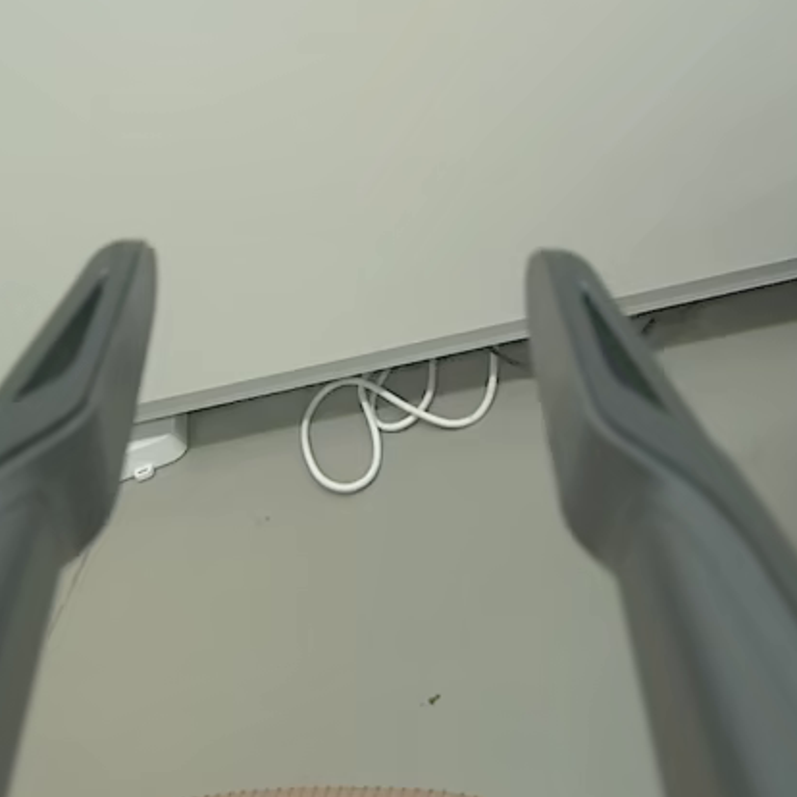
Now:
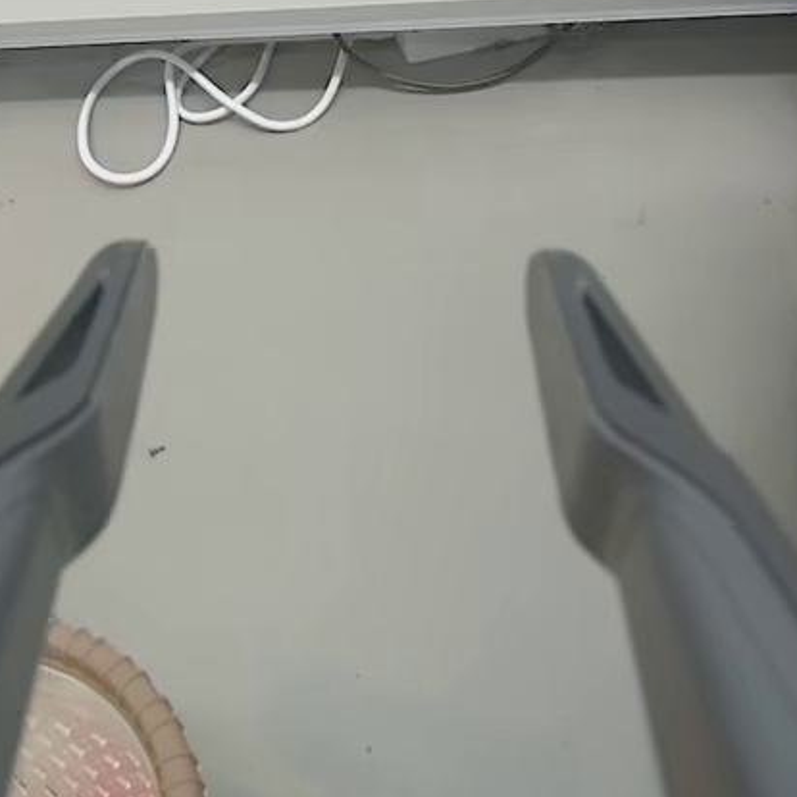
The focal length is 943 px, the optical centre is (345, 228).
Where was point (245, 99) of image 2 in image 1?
[426, 405]
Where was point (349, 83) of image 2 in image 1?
[503, 379]
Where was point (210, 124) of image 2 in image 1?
[404, 430]
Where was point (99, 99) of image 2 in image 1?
[312, 423]
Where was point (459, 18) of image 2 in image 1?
hidden
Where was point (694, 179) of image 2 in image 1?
[787, 412]
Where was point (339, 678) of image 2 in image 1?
out of view
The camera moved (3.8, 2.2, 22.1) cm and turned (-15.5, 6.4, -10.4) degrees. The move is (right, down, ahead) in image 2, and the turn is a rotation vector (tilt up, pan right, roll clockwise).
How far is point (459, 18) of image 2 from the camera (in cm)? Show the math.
Match in image 1: hidden, so can't triangulate
Depth ≈ 63.1 cm
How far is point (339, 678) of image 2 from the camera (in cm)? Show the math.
Match in image 1: out of view, so can't triangulate
Depth ≈ 39.9 cm
